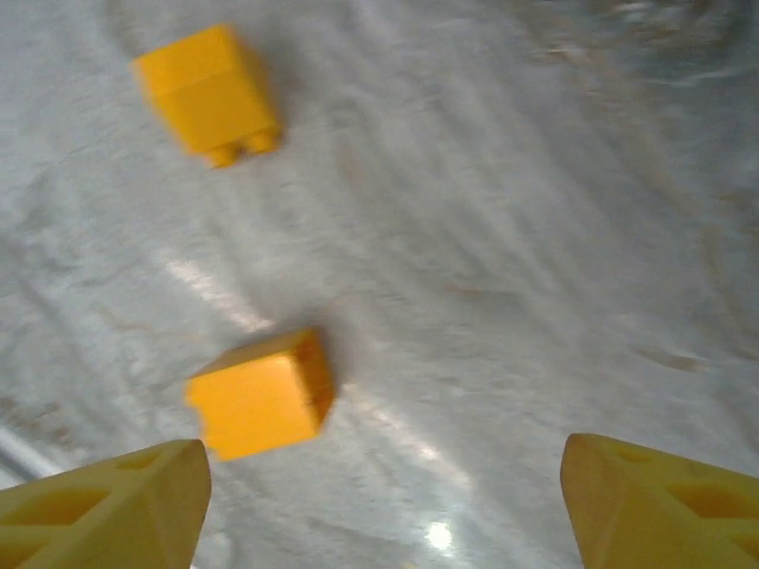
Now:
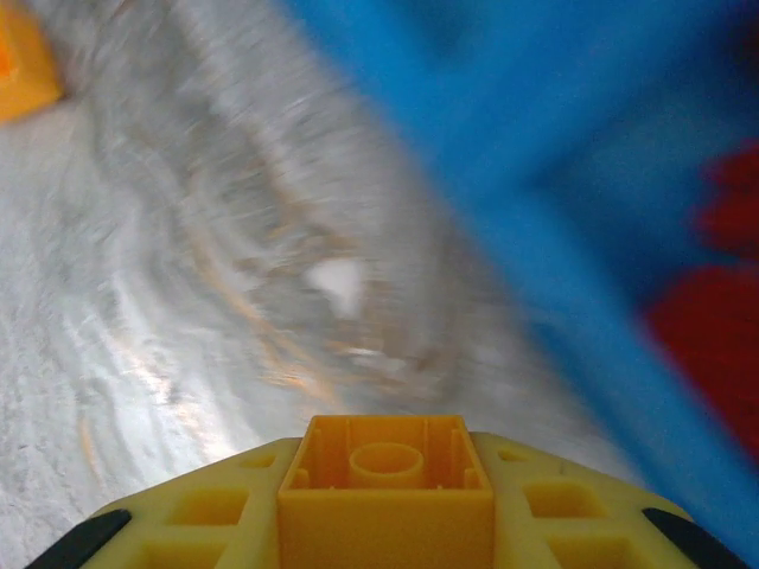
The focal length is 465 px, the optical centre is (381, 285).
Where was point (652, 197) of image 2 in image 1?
out of view
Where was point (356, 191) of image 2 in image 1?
out of view
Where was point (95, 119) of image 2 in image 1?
out of view
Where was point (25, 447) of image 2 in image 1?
[291, 183]
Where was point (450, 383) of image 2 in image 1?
[731, 20]
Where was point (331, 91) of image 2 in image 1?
out of view
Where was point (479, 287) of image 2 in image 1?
out of view
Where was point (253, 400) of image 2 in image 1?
[519, 84]
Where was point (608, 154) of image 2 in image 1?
out of view
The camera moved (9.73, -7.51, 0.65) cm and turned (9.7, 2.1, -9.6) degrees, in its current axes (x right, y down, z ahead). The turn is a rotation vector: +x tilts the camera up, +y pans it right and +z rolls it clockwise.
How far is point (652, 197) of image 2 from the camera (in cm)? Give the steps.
In image 1: out of view, so can't triangulate
Depth ≈ 15.5 cm
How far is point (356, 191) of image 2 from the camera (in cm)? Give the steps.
In image 1: out of view, so can't triangulate
Depth ≈ 16.5 cm
